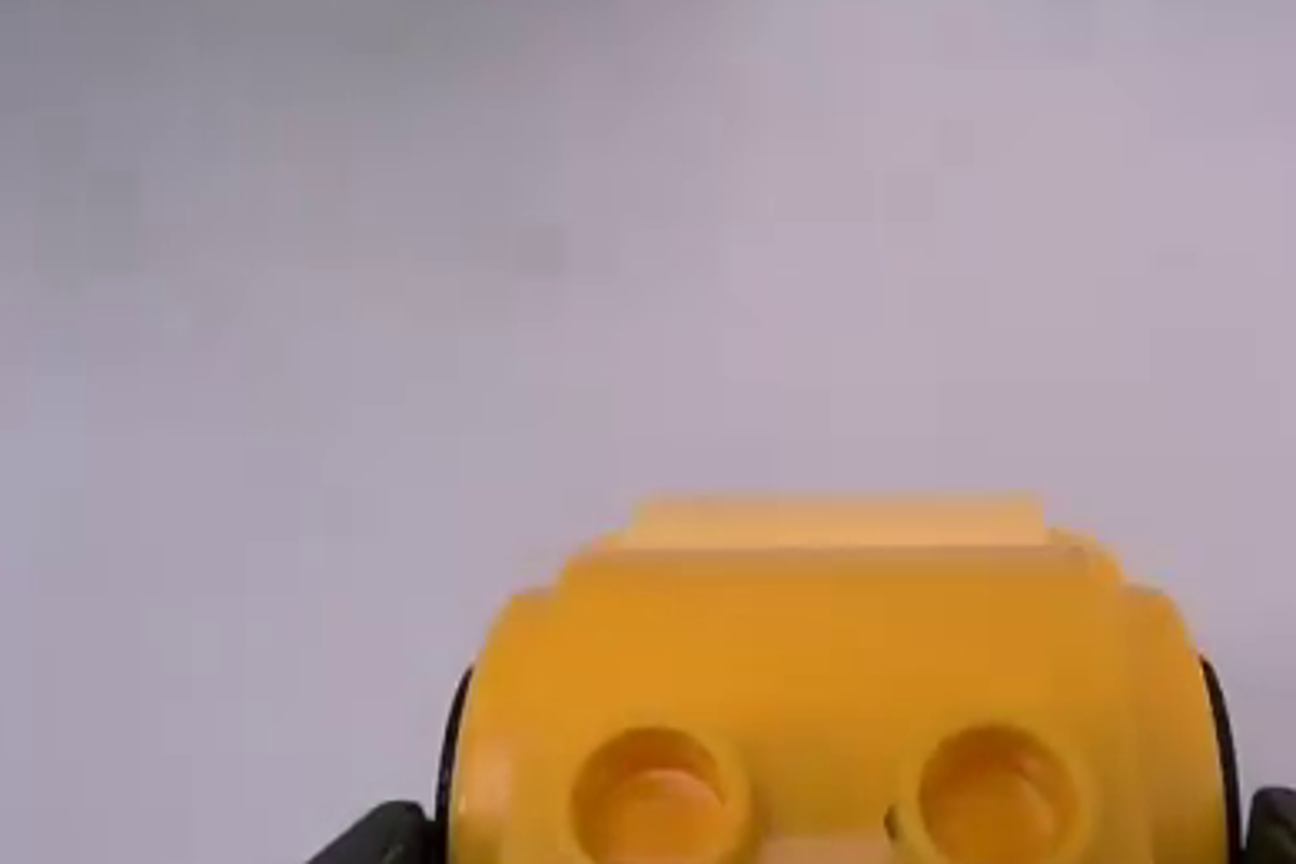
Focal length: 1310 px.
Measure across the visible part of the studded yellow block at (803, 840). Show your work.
Physical size ≈ 4.5 cm
Edge pixels: (450, 840), (1224, 840)
Apparent size = 1224 − 450 = 774 px
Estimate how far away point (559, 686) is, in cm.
7.3
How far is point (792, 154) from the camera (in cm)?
22.6
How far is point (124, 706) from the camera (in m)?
0.176
